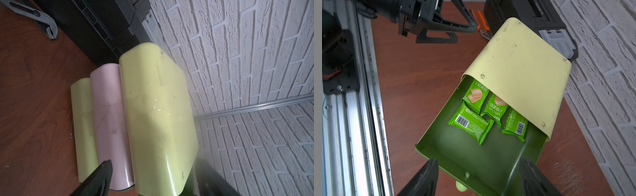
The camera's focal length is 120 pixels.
Input: How much extra distance from the camera does pixel (355, 15) have compared with the drawer at (481, 166)? Roughly is fine. Answer in a sentence.
Output: Pixel (355, 15) is farther from the camera than the drawer at (481, 166) by 16 centimeters.
Input: Say the depth of pixel (514, 37). Roughly is fine. Answer in a sentence.
Output: From the viewpoint of this photo, pixel (514, 37) is 26 centimeters away.
Input: Which is further into the scene, pixel (531, 151) or pixel (360, 98)? Answer in a sentence.
Output: Of the two, pixel (531, 151) and pixel (360, 98), the farther is pixel (360, 98).
Input: Estimate the camera's range to pixel (495, 52). Roughly is fine. Answer in a sentence.
Output: From where the picture was taken, pixel (495, 52) is about 24 centimeters away.
Input: i need the depth for pixel (556, 167)
Roughly is fine. Answer in a sentence.
Output: The picture puts pixel (556, 167) at a depth of 46 centimeters.
Input: Quick one: depth of pixel (487, 96)? Roughly is fine. Answer in a sentence.
Output: Pixel (487, 96) appears at a camera distance of 27 centimeters.
